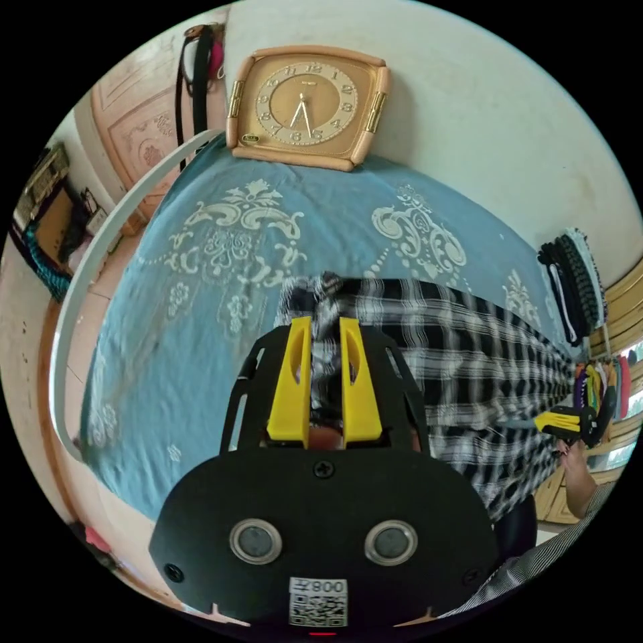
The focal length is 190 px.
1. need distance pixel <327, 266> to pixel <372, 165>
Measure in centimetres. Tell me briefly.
approx 49.7cm
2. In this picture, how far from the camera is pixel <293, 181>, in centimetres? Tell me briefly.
Approximately 41.5cm.
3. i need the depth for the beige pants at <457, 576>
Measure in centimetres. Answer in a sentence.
I don't see any beige pants in this image.
